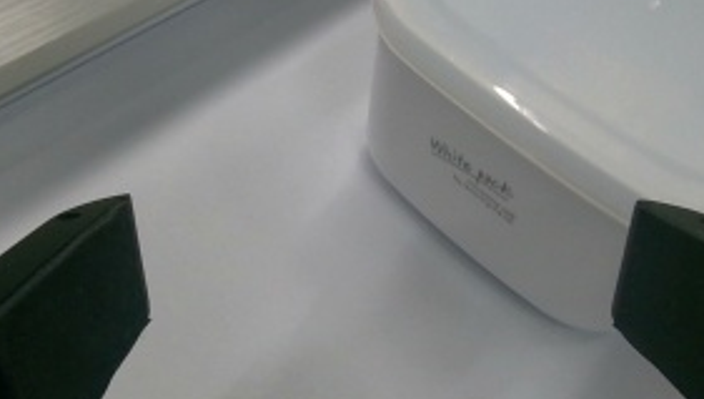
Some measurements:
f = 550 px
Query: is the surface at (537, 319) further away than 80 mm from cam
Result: yes
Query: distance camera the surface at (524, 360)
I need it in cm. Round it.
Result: 15 cm
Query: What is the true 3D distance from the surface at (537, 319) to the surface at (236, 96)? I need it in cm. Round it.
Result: 13 cm
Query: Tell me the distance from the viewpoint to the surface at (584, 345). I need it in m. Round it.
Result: 0.16 m
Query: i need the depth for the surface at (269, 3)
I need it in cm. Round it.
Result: 23 cm
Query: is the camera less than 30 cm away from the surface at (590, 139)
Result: yes
